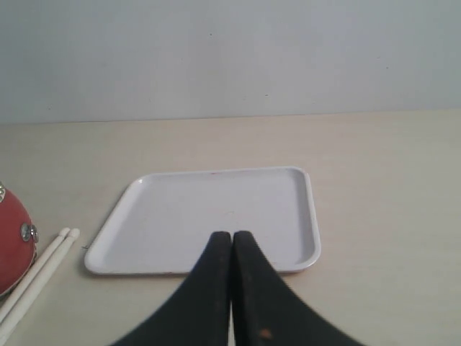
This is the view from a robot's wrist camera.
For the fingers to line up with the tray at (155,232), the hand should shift 9cm to the left.
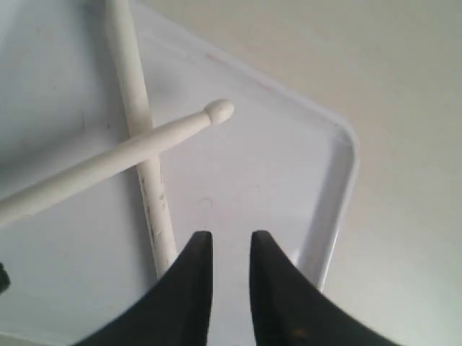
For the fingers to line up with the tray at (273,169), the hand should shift 3cm to the right.
